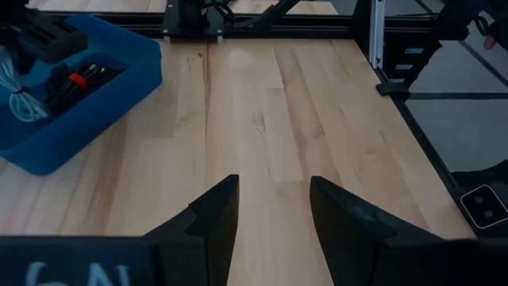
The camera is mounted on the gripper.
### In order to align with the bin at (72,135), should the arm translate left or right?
left

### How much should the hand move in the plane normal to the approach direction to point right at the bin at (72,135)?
left by 0.252 meters; down by 0.046 meters

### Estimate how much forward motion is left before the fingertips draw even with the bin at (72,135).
0.222 meters

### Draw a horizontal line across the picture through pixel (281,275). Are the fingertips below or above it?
above

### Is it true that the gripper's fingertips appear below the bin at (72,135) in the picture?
yes

